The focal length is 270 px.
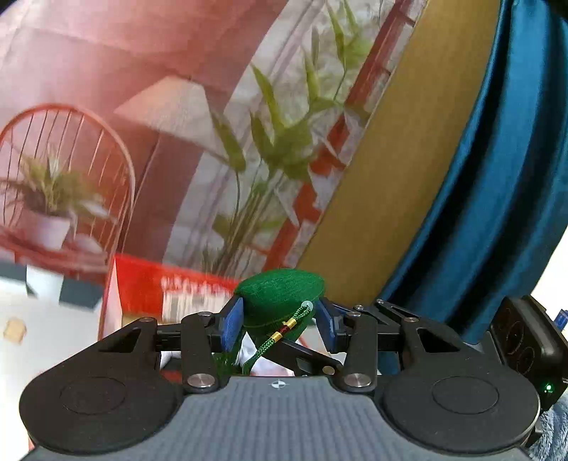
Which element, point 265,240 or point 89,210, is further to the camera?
point 265,240

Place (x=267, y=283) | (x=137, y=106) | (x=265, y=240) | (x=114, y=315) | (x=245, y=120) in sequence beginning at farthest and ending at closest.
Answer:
(x=265, y=240)
(x=245, y=120)
(x=137, y=106)
(x=114, y=315)
(x=267, y=283)

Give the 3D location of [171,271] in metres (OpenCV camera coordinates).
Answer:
(-0.174, 0.053, 0.406)

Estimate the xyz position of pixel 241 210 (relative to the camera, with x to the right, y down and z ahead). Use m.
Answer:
(-0.092, -0.067, 0.634)

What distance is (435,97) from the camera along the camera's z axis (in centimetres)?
65.4

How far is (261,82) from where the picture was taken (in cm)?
51.5

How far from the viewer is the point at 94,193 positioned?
1.517 ft

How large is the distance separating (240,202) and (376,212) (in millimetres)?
383

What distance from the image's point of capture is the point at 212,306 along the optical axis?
0.46 metres

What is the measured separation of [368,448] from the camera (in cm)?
3.7

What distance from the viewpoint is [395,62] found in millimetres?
611

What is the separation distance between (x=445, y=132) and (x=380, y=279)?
1.710ft

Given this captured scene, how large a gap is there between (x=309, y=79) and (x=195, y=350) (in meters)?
0.64

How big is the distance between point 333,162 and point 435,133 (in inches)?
14.36

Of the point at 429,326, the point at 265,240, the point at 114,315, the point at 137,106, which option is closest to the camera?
the point at 429,326

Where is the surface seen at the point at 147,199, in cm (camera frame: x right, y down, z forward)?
(-28.7, -8.6, 52.6)

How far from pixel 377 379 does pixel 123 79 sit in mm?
587

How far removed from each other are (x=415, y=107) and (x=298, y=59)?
0.40 meters

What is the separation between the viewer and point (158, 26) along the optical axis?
14.27 inches

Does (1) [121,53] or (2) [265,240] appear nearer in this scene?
(1) [121,53]

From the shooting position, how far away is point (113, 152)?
1.469ft

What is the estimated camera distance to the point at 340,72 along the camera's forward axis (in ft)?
1.87
